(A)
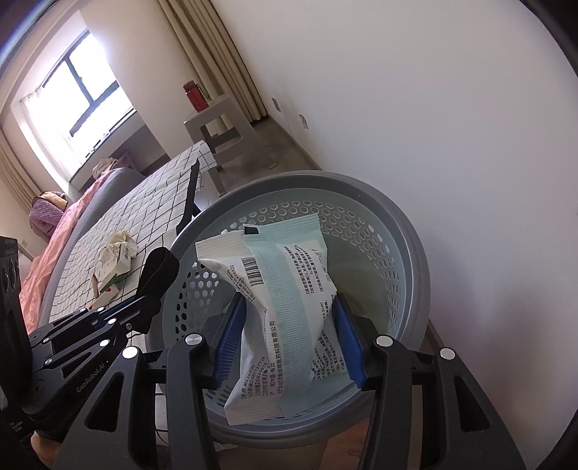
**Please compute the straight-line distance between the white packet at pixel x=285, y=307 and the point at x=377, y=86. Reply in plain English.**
Roughly 0.332 m.

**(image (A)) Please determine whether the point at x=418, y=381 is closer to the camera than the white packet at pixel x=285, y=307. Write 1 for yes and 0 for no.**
1

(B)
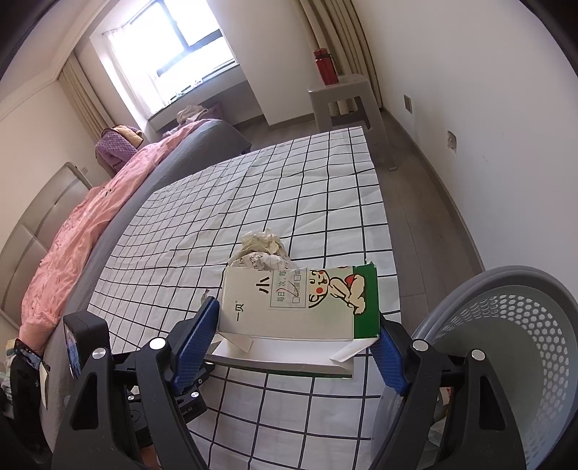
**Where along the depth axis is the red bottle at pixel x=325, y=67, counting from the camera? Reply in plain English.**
The camera is 0.752 m from the red bottle at pixel x=325, y=67.

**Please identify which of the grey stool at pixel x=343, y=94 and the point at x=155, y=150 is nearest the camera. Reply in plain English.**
The grey stool at pixel x=343, y=94 is closer.

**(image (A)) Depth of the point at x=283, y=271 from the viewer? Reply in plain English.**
0.106 m or so.

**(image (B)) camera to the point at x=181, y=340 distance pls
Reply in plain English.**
Around 0.074 m.

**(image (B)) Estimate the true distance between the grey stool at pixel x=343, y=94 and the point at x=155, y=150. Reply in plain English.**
~0.928 m

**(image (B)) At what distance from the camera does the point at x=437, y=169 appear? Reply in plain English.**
Approximately 0.758 m.

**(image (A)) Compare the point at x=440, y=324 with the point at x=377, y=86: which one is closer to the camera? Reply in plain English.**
The point at x=377, y=86.

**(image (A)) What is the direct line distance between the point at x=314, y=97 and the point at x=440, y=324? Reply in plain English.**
About 0.648 m, straight-line.

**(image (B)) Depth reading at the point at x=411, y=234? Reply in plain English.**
Roughly 0.719 m.

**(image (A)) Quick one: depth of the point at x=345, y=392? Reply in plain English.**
Estimated at 0.106 m.

